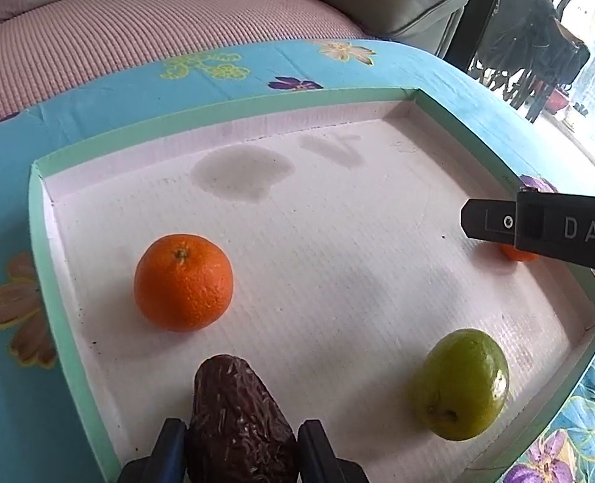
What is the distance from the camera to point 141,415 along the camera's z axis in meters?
0.12

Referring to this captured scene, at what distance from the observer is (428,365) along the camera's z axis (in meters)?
0.14

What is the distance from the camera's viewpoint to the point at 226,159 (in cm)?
22.4

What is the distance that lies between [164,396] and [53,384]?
0.161ft

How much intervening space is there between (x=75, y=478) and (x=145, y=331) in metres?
0.07

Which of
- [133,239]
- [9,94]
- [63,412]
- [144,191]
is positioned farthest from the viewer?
[9,94]

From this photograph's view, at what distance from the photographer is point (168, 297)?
0.413ft

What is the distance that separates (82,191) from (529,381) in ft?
0.90

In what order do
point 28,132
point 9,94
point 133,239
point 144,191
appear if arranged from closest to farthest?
point 133,239 → point 144,191 → point 28,132 → point 9,94

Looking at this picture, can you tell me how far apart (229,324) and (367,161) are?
6.07 inches

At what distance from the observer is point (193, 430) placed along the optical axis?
102 mm

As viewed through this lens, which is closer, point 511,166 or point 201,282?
point 201,282

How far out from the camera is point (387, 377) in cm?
15.4

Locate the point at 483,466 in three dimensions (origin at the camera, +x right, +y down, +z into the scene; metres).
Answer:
(0.085, 0.088, 0.125)

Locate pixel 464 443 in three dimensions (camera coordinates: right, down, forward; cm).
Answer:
(8.1, 8.6, 14.1)

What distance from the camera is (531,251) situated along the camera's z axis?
10.3 cm

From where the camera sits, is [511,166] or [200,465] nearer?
[200,465]

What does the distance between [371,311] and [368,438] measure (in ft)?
0.20

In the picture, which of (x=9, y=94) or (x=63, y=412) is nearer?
(x=63, y=412)

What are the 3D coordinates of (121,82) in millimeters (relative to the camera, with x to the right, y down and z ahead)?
(-143, -147, 281)

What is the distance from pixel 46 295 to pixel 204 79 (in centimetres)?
24.2

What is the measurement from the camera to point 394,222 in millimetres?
218

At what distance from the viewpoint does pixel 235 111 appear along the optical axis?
0.731 feet
